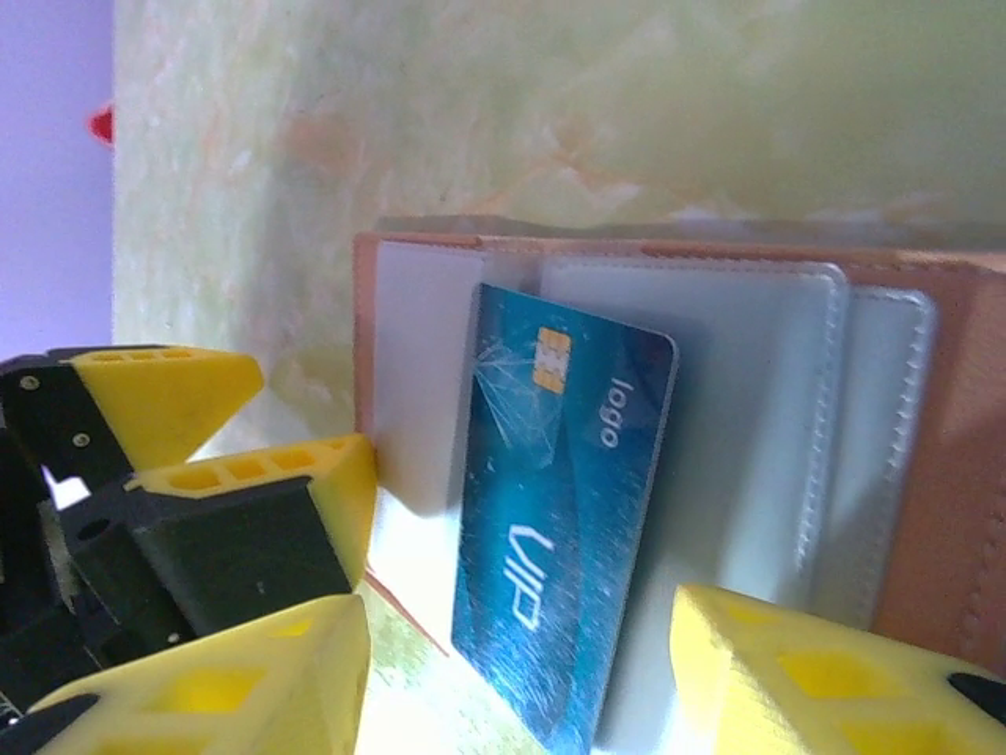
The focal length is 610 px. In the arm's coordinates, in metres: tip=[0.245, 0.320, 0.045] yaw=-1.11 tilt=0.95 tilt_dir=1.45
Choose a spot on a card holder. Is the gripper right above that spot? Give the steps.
Card holder: pixel (756, 329)
Where the gripper would land: (615, 586)
Gap right in the picture ~ 0.025 m
Gap up in the picture ~ 0.043 m
Picture right, in the arm's axes = (cos(yaw), sin(yaw)) = (cos(-1.11), sin(-1.11)) = (0.445, -0.896)
Picture up, in the arm's axes = (-sin(yaw), cos(yaw)) = (0.896, 0.445)
Move = gap right * picture right + gap up * picture up = 0.025 * (0.445, -0.896) + 0.043 * (0.896, 0.445) = (0.050, -0.003) m
Target = tip + move = (0.245, 0.320) + (0.050, -0.003) = (0.295, 0.317) m
Distance to move = sqrt(0.050**2 + (-0.003)**2) = 0.050 m
Lined up (within 0.02 m)? 0.050 >= 0.02, so no
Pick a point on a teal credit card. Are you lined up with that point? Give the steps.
Teal credit card: pixel (571, 386)
Where the gripper would land: (615, 586)
Gap right in the picture ~ -0.008 m
Gap up in the picture ~ 0.036 m
Picture right, in the arm's axes = (cos(yaw), sin(yaw)) = (cos(-1.11), sin(-1.11)) = (0.445, -0.896)
Picture up, in the arm's axes = (-sin(yaw), cos(yaw)) = (0.896, 0.445)
Move = gap right * picture right + gap up * picture up = -0.008 * (0.445, -0.896) + 0.036 * (0.896, 0.445) = (0.029, 0.023) m
Target = tip + move = (0.245, 0.320) + (0.029, 0.023) = (0.274, 0.343) m
Distance to move = sqrt(0.029**2 + 0.023**2) = 0.037 m
Lined up (within 0.02 m)? 0.037 >= 0.02, so no
